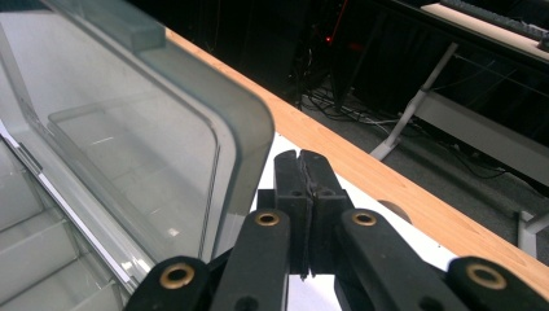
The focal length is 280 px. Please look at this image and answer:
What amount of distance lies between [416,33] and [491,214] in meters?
1.055

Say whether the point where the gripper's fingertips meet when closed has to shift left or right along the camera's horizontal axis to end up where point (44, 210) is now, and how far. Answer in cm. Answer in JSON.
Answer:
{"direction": "left", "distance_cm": 17.2}

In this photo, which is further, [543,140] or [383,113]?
[383,113]

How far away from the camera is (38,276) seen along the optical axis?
16.4 cm

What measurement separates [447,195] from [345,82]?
2.633 feet

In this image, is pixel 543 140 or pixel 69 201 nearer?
pixel 69 201

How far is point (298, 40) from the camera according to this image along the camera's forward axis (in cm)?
140.4

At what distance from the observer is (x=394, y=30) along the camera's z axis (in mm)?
1605

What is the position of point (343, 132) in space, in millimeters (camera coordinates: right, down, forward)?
(416, -134, 1672)

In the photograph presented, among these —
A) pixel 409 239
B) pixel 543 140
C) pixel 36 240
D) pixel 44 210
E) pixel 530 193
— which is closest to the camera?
pixel 36 240

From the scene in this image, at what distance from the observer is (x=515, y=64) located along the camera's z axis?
75.6cm

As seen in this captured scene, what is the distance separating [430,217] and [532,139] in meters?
1.570

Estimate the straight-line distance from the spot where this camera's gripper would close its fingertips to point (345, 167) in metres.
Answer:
0.256

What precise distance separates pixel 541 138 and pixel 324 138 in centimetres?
160.6

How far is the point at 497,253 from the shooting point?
310 mm

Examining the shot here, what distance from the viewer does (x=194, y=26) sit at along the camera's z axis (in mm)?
1347

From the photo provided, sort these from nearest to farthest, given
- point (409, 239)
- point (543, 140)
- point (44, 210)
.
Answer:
1. point (44, 210)
2. point (409, 239)
3. point (543, 140)

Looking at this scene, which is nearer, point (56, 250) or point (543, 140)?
point (56, 250)

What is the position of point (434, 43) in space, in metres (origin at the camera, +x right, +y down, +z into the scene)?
(0.905, -0.631, 1.575)

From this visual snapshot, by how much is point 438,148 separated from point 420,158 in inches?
9.77

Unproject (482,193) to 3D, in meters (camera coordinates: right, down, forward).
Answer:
(1.157, 0.212, 1.549)

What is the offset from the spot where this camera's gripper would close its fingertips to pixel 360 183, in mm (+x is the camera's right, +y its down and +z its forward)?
(96, 27, 228)

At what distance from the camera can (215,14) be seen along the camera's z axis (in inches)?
52.71

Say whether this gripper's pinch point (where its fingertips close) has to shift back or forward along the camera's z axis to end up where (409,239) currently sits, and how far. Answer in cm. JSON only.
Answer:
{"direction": "forward", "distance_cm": 15.4}

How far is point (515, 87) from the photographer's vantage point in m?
1.372

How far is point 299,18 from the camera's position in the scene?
133.7cm

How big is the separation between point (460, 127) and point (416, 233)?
1413mm
